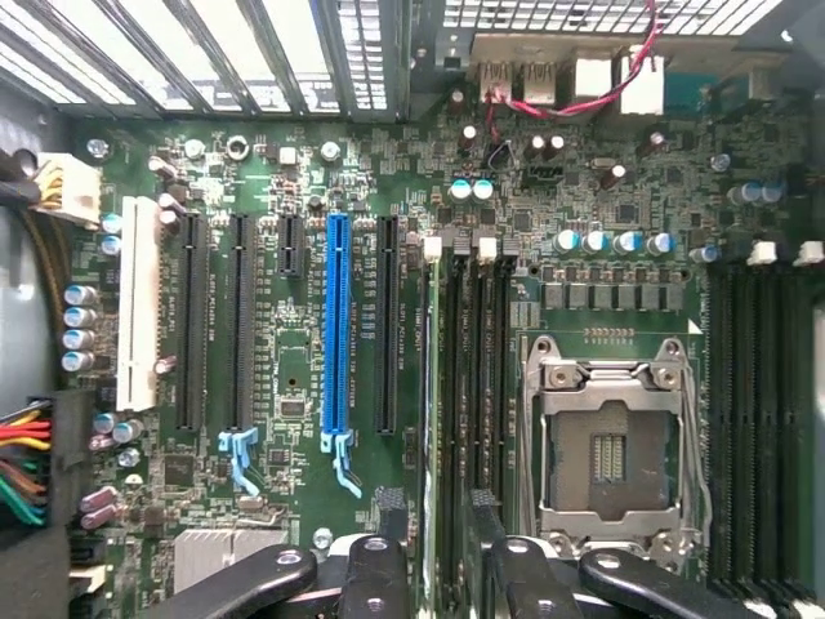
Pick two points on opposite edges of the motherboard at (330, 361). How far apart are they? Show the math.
Actual size ≈ 31.4 cm
Edge pixels: (63, 364), (802, 358)
Apparent size = √((802 - 63)² + (364 - 358)²) = 739 px
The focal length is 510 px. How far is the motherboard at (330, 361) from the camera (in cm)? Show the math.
Distance from the camera = focal length · actual size / apparent size = 510 · 31.4 / 739 = 21.7 cm
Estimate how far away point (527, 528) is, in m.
0.213
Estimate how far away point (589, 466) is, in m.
0.215
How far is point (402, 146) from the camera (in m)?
0.220
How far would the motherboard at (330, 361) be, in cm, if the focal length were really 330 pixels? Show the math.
Distance from the camera = focal length · actual size / apparent size = 330 · 31.4 / 739 = 14.0 cm
